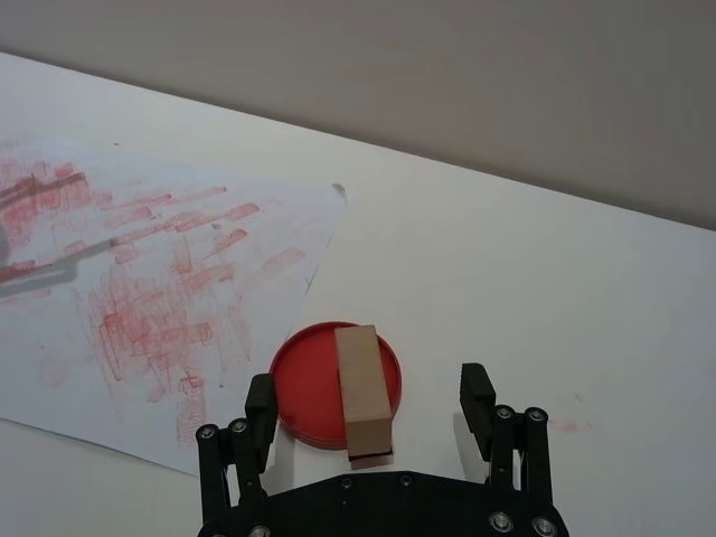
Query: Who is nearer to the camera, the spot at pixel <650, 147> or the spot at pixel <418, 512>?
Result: Pretty sure it's the spot at pixel <418, 512>.
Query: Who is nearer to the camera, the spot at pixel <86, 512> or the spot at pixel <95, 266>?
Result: Pretty sure it's the spot at pixel <86, 512>.
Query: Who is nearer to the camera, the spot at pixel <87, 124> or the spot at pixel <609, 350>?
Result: Pretty sure it's the spot at pixel <609, 350>.
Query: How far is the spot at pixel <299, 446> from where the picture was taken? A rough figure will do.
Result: That's 203 millimeters.
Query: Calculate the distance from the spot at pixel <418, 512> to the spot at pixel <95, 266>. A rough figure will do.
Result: Roughly 250 millimeters.
